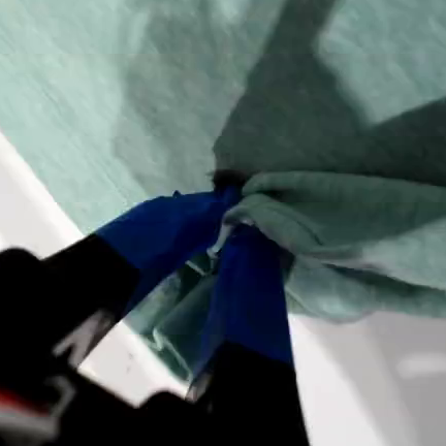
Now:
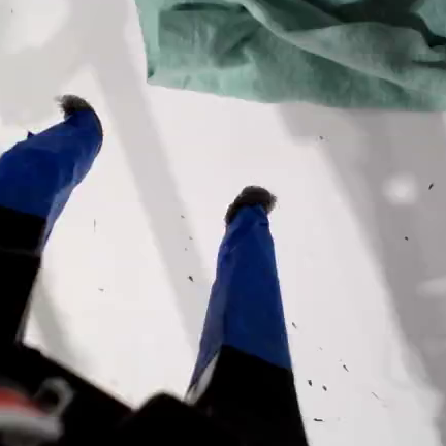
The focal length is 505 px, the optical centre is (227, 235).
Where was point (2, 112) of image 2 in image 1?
out of view
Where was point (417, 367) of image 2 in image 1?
out of view
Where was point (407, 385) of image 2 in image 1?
out of view
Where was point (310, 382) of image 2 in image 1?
out of view
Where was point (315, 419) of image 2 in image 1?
out of view
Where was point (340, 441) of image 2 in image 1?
out of view
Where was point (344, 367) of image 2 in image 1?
out of view
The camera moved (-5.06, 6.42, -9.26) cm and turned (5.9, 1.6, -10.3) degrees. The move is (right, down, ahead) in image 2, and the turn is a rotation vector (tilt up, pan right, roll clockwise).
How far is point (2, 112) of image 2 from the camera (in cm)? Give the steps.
Match in image 1: out of view, so can't triangulate
Estimated depth ≈ 35.0 cm
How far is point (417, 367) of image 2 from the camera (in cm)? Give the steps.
Match in image 1: out of view, so can't triangulate
Estimated depth ≈ 26.6 cm
